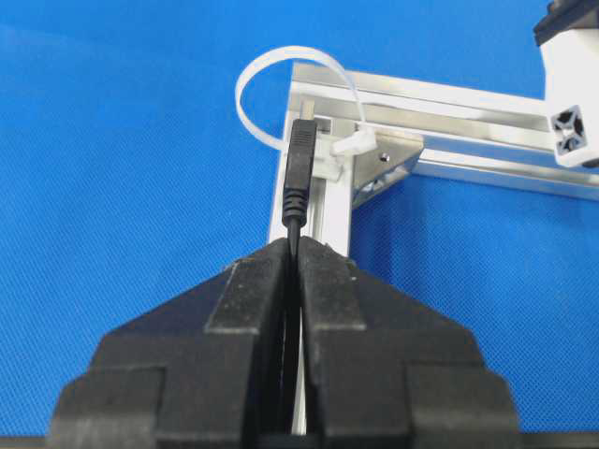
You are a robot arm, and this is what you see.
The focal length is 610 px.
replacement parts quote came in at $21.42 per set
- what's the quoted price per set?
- $21.42 per set
- the spot at (253, 193) or the spot at (269, 287) nearer to camera
Return JSON.
- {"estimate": "spot at (269, 287)"}
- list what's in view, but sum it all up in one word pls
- Hardware
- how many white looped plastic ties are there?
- just one
- What's nearer the camera in this picture, the spot at (188, 148) or the spot at (411, 425)? Return JSON.
- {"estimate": "spot at (411, 425)"}
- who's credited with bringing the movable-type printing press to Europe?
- Johannes Gutenberg introduced it in the 15th century.
- In this image, which is closer: the spot at (584, 110) or the silver corner bracket located at (388, 164)? Return JSON.
- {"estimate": "spot at (584, 110)"}
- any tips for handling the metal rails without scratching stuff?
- Hold them firmly along the flat sides and keep the cut ends from dragging on the surface.
